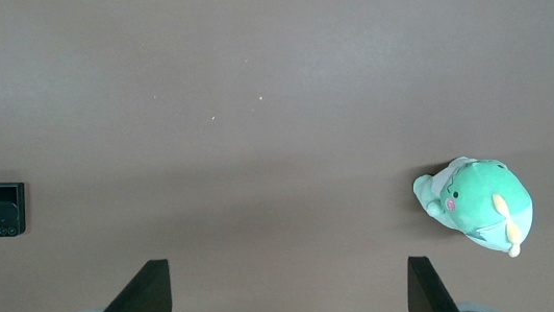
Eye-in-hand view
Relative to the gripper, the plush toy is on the right.
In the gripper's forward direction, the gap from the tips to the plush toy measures 0.311 meters.
